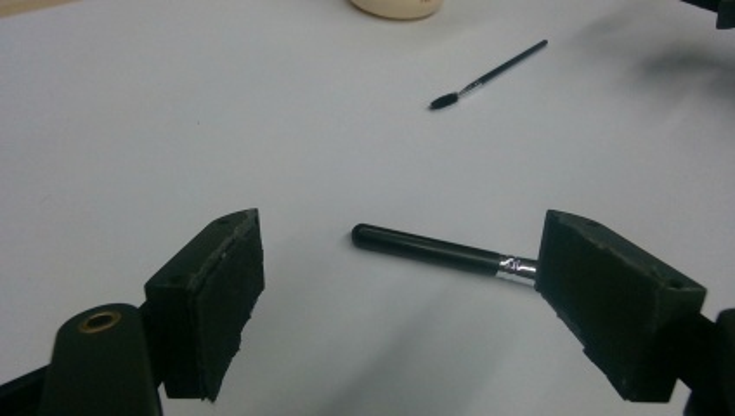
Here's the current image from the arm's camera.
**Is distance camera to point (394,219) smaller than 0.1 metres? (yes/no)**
no

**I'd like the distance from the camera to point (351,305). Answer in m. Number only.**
0.176

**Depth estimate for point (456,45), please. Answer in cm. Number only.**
33.4

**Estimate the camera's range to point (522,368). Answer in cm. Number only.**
16.7

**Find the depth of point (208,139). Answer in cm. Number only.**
23.4

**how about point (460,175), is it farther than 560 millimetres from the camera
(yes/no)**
no

